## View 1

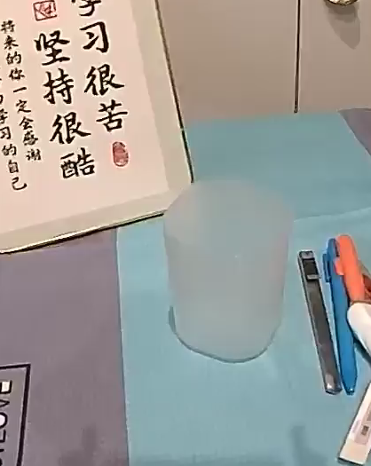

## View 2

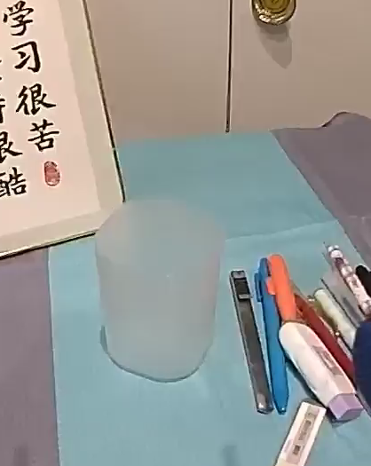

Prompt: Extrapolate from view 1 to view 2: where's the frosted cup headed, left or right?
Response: left

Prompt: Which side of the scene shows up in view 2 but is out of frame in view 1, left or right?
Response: right

